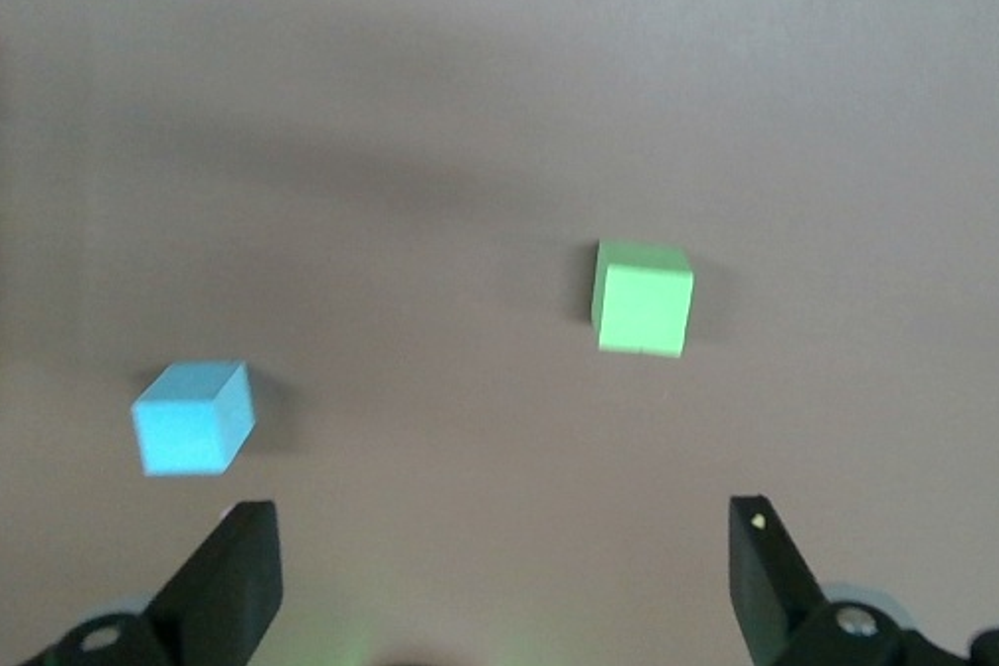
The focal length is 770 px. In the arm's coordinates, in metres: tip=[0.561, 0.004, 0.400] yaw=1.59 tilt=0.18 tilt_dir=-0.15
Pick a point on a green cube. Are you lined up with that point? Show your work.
Green cube: at (639, 297)
Where the gripper would land: (552, 149)
Gap right in the picture ≈ 0.060 m
Gap up in the picture ≈ -0.091 m
Picture right, in the arm's axes = (cos(yaw), sin(yaw)) = (cos(1.59), sin(1.59)) = (-0.019, 1.000)
Picture up, in the arm's axes = (-sin(yaw), cos(yaw)) = (-1.000, -0.019)
Move = gap right × picture right + gap up × picture up = 0.060 × (-0.019, 1.000) + (-0.091) × (-1.000, -0.019) = (0.090, 0.062) m
New position = tip + move = (0.561, 0.004) + (0.090, 0.062) = (0.651, 0.066) m
Length of the move = √(0.090² + 0.062²) = 0.109 m
Lined up (within 0.02 m)? 0.109 ≥ 0.02, so no
